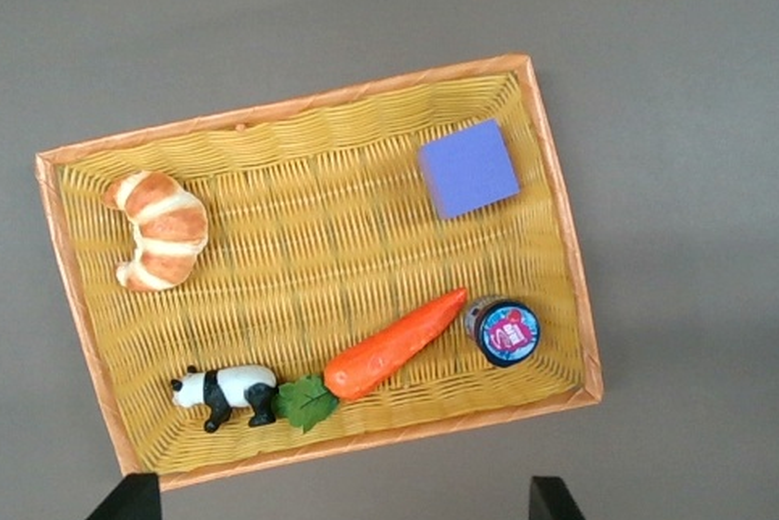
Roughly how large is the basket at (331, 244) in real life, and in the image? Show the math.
Real size ≈ 39.3 cm
Edge pixels: (78, 327), (571, 224)
Size in the image = √((571 − 78)² + (327 − 224)²) = 504 px
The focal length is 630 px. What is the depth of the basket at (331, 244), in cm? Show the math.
Distance from the camera = focal length × real size ÷ size in the image = 630 × 39.3 ÷ 504 = 49.1 cm
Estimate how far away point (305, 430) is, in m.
0.518
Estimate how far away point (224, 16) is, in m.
0.538
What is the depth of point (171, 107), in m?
0.543
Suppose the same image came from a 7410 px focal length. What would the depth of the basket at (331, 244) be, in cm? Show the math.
Distance from the camera = focal length × real size ÷ size in the image = 7410 × 39.3 ÷ 504 = 577.8 cm
